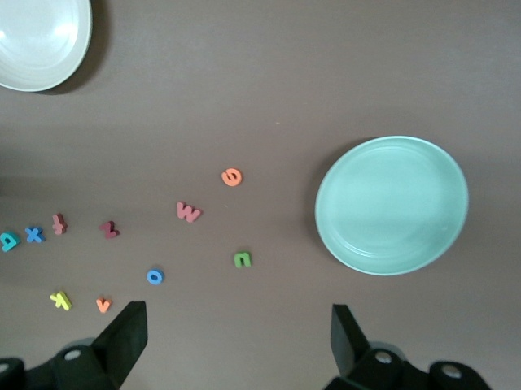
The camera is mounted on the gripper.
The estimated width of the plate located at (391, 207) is twenty centimetres.
